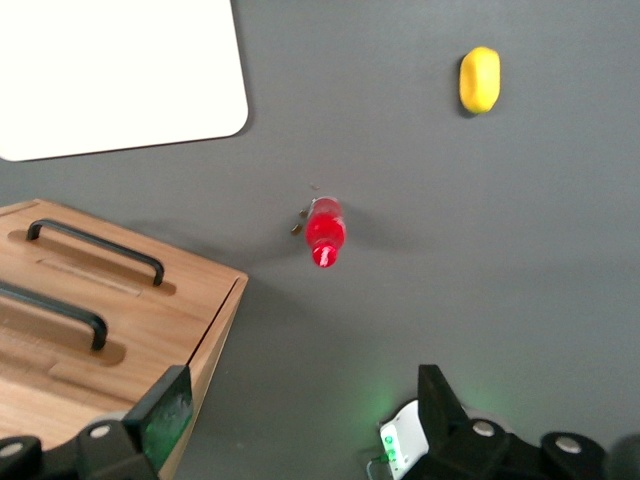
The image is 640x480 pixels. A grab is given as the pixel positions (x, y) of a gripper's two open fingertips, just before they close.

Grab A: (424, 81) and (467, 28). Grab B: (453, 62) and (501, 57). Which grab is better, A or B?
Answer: B

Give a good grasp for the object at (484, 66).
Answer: [[452, 85], [501, 78]]

